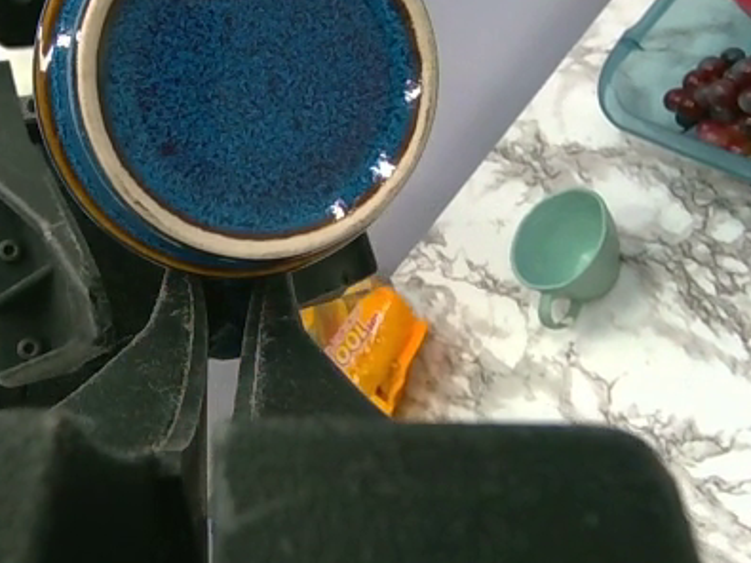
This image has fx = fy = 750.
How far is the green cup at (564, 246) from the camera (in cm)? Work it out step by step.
Actual span ≈ 9.3 cm
Endpoints: (540, 202), (592, 299)
Span in pixels = sqrt((592 - 540)^2 + (299 - 202)^2) = 110 px
Depth = focal length * actual span / span in pixels = 750 * 9.3 / 110 = 63.4 cm
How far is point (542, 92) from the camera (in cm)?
81.6
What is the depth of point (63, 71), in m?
0.10
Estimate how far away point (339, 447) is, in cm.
3.3
